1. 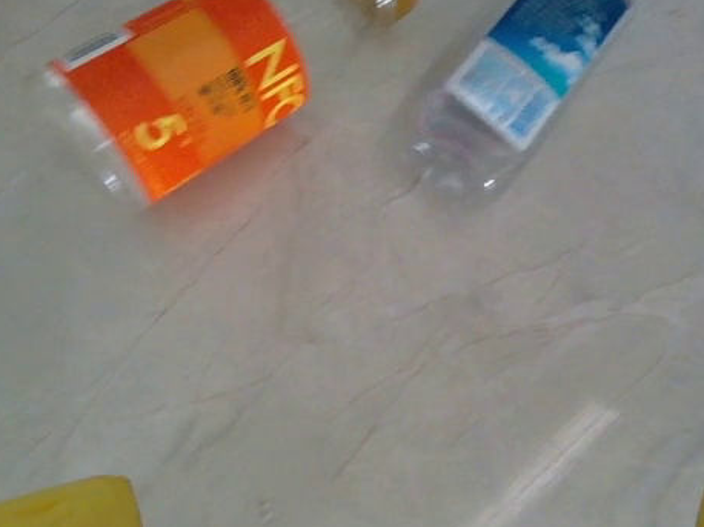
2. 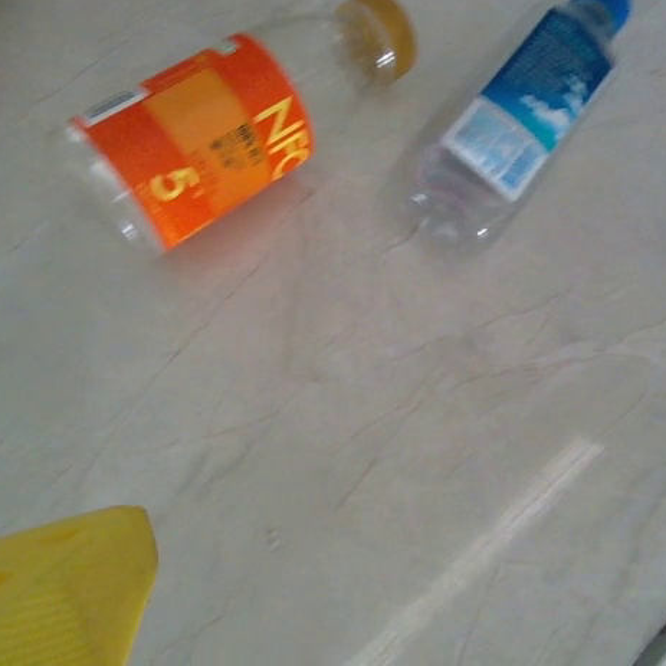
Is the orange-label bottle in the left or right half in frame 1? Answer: left
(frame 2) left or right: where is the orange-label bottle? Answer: left
